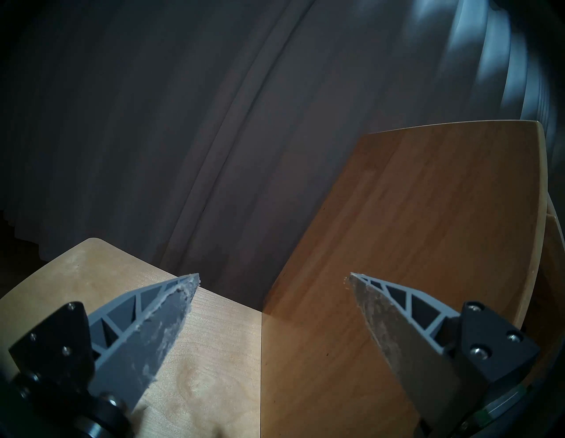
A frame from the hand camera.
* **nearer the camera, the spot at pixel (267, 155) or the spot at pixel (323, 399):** spot at pixel (323, 399)
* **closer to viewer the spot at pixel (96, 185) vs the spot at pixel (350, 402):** spot at pixel (350, 402)
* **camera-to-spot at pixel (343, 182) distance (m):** 0.364
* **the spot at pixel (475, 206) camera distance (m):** 0.125
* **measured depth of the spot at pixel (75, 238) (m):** 0.911
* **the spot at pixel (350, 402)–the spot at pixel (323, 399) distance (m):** 0.036
